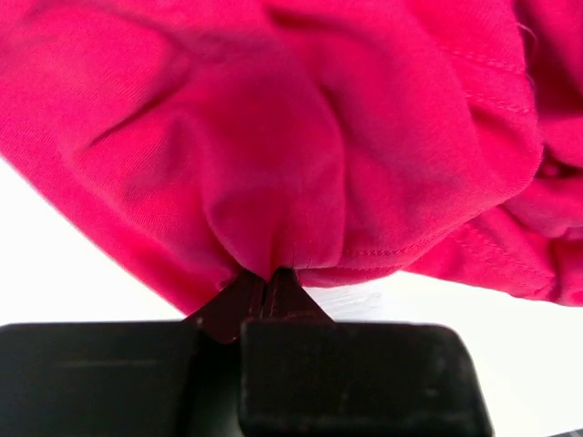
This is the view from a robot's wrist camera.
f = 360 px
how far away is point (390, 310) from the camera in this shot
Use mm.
Close to 172 mm.

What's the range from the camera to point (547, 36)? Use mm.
Point (547, 36) sits about 105 mm away.

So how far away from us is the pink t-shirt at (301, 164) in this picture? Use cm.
Estimated at 10 cm.

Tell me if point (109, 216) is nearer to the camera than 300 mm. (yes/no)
yes

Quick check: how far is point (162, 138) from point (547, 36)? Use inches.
Straight line: 5 in.

